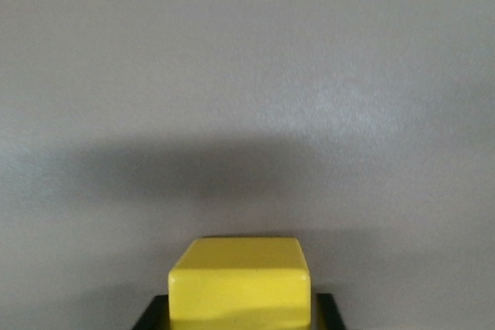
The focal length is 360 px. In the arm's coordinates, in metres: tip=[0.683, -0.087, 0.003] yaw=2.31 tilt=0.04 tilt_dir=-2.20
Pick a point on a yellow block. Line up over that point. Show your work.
Yellow block: at (239, 317)
Spot straight below the gripper: (243, 309)
Gap right in the image ≈ 0.001 m
Gap up in the image ≈ 0.015 m, ignoring height (the point only appears below the landing spot because of the viewpoint)
Image right, in the arm's axes = (cos(yaw), sin(yaw)) = (cos(2.31), sin(2.31)) = (-0.674, 0.739)
Image up, in the arm's axes = (-sin(yaw), cos(yaw)) = (-0.739, -0.674)
Move = gap right · image right + gap up · image up = 0.001 · (-0.674, 0.739) + 0.015 · (-0.739, -0.674) = (-0.012, -0.009) m
Target = tip + move = (0.683, -0.087) + (-0.012, -0.009) = (0.671, -0.096) m
Distance to move = √((-0.012)² + (-0.009)²) = 0.015 m
Lined up before moving (within 0.02 m)? 0.015 < 0.02, so yes
